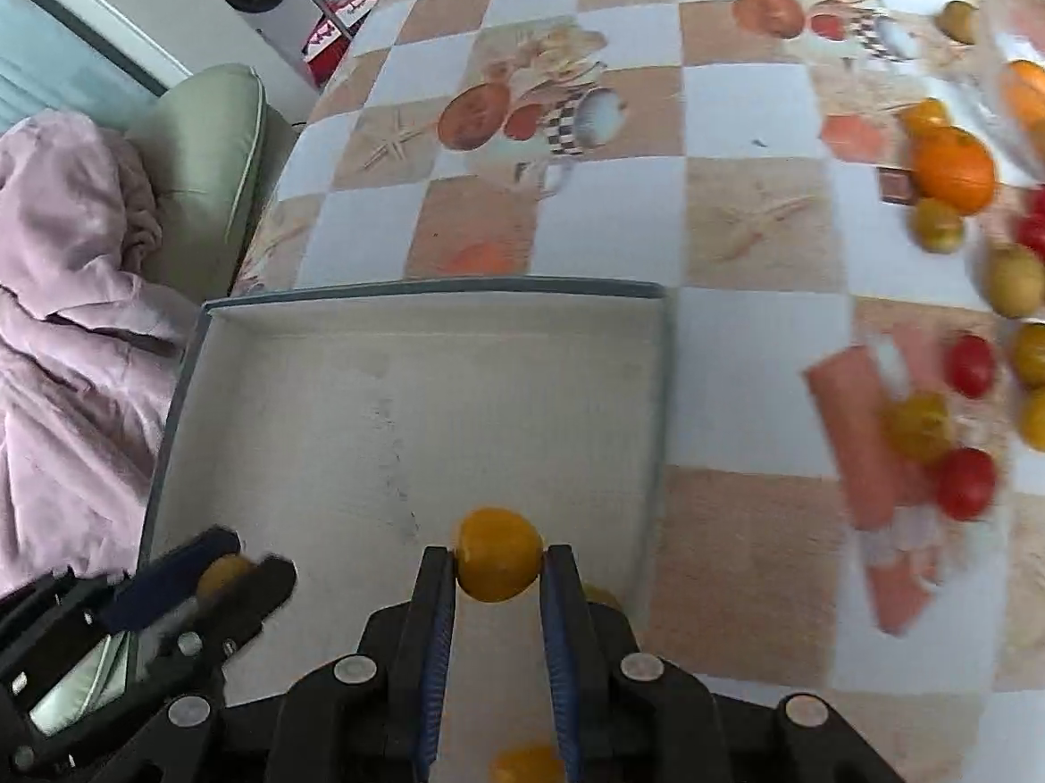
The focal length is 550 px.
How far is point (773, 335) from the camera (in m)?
0.170
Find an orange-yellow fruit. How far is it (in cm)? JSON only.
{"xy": [530, 778], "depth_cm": 14.4}
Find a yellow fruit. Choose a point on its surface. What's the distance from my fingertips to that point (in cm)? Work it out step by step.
Where the fingertips would meet: at (498, 578), depth ≈ 12.9 cm
Yellow fruit: at (499, 548), depth ≈ 11.7 cm
Ahead = object depth - fingertip depth = 11.7 - 12.9 = -1.2 cm
Right of the fingertips ≈ 0.0 cm
Down from the fingertips ≈ -1.0 cm
Straight-line distance = sqrt(ahead^2 + right^2 + down^2) = sqrt((-1.2)^2 + 0.0^2 + (-1.0)^2) = 1.6 cm
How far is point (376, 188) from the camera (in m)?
0.268
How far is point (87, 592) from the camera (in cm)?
14.1
